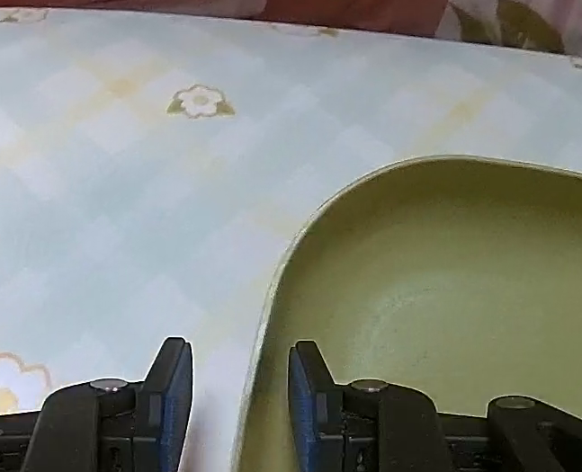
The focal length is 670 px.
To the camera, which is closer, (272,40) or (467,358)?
(467,358)

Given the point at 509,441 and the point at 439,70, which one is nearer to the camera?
the point at 509,441

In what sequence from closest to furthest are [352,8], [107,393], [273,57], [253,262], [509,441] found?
[509,441] → [107,393] → [253,262] → [273,57] → [352,8]

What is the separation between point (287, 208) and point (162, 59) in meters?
0.097

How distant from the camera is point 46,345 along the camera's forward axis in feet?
0.699

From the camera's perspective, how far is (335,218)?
169mm

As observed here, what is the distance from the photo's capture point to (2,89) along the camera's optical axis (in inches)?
10.70

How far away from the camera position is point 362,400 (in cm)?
10.5

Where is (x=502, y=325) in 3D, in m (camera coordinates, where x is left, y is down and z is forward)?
(-0.059, 0.026, 0.181)

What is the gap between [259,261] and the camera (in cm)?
24.4

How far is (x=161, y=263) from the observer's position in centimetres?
23.7

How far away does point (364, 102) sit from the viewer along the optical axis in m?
0.299

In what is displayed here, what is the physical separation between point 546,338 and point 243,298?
0.344 feet

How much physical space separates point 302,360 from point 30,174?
165 millimetres

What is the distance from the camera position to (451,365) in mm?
177

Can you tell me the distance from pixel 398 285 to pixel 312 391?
0.073 metres

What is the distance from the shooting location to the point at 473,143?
0.294 meters

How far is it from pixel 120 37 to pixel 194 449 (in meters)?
0.198

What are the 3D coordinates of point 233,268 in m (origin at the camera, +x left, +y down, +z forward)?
(0.021, 0.012, 0.241)

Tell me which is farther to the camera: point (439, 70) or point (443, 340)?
point (439, 70)

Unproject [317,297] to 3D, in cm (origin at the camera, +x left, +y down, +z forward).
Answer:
(-0.7, 1.6, 17.4)

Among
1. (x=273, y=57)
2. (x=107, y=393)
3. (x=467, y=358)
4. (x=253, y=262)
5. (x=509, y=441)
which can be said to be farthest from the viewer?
(x=273, y=57)

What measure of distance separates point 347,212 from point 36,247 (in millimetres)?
124
